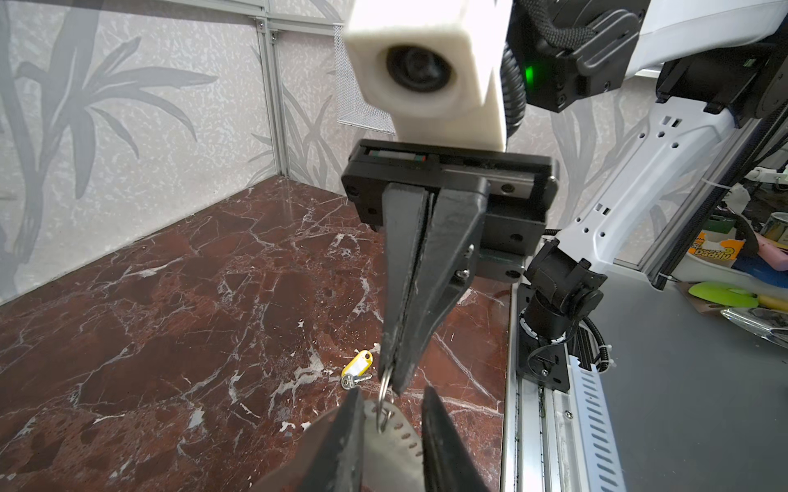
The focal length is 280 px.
From the wrist camera, does the yellow key at (357, 368) show up left or right of the gripper? Reply in plain English. Answer: Should be left.
How far off is the yellow key at (357, 368) from whoever took this picture? Reply in plain English. Answer: 376 millimetres, roughly.
